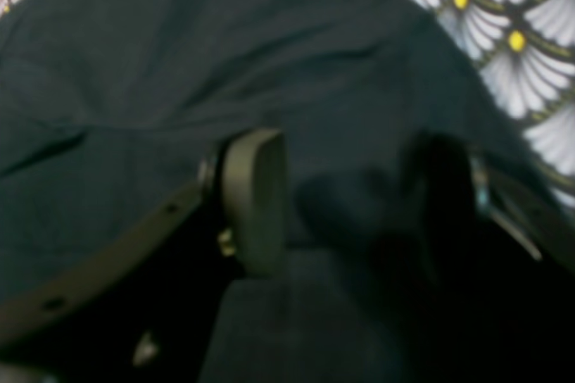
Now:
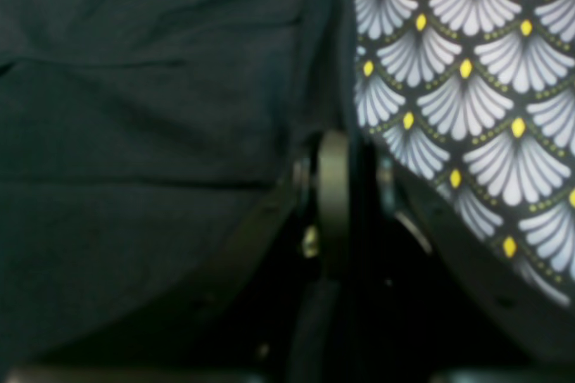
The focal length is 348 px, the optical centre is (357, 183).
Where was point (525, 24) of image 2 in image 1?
out of view
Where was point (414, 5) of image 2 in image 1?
[506, 21]
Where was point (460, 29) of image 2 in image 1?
[572, 44]
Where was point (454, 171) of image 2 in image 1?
out of view
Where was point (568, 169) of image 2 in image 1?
out of view
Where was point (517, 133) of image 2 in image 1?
out of view
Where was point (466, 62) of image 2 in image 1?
out of view
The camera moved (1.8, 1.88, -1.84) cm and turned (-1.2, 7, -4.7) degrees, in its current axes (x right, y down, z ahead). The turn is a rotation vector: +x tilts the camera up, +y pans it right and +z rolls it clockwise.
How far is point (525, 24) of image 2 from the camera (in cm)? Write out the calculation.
In image 1: out of view, so can't triangulate
Depth ≈ 13.2 cm
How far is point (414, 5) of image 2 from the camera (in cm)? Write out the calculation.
In image 1: (506, 21)
Lens distortion: small
Corrected for the turn = (506, 21) rotated by (1.2, -7, 4.7) degrees = (471, 30)
Parallax in x = 471 - 414 = 57 px
Pixels from centre = 471 - 357 = 114 px
Depth = (focal length · move right - pixels from centre · move ahead) / parallax = (348 · 1.8 - 114 · (-1.84)) / 57 = (626.4 - (-209.76)) / 57 = 836.16 / 57 = 14.7 cm
